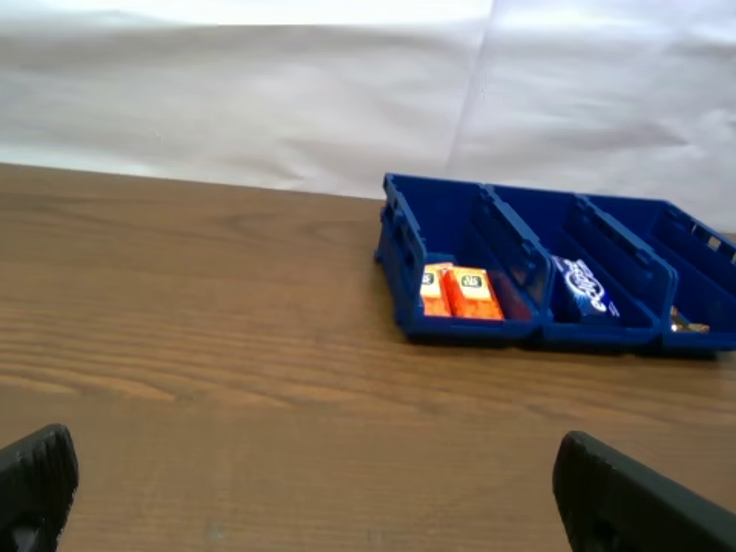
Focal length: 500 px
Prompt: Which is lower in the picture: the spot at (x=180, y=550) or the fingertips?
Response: the spot at (x=180, y=550)

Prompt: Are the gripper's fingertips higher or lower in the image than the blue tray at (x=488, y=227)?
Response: lower

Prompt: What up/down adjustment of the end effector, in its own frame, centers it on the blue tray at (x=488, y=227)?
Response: 87 mm down

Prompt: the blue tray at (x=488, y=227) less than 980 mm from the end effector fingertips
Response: yep

